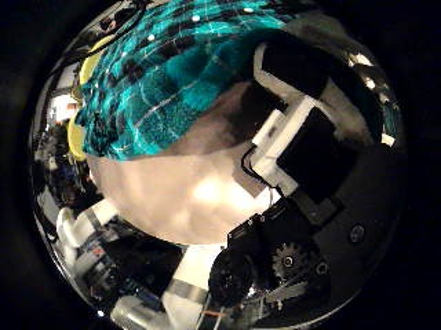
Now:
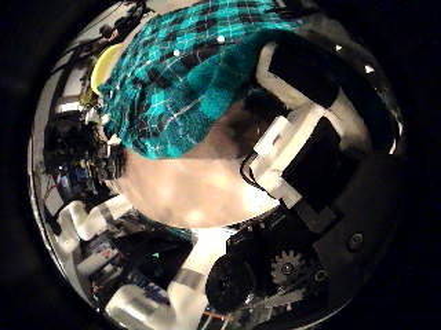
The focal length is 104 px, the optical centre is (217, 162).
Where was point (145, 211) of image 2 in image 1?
[129, 217]
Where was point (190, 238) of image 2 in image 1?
[180, 246]
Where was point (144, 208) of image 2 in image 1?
[127, 214]
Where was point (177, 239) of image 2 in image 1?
[167, 246]
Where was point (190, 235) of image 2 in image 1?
[179, 244]
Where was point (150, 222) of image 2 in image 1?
[136, 228]
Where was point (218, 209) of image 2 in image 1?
[207, 224]
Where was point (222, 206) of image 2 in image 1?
[211, 222]
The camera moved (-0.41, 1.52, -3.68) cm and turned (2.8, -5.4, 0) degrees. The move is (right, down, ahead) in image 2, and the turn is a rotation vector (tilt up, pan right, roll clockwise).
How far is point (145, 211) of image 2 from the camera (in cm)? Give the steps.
In image 1: (129, 217)
Lens distortion: too large to triangulate
Depth by eye ≈ 25.8 cm
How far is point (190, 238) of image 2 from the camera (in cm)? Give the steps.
In image 1: (180, 246)
Lens distortion: too large to triangulate
Depth by eye ≈ 30.7 cm
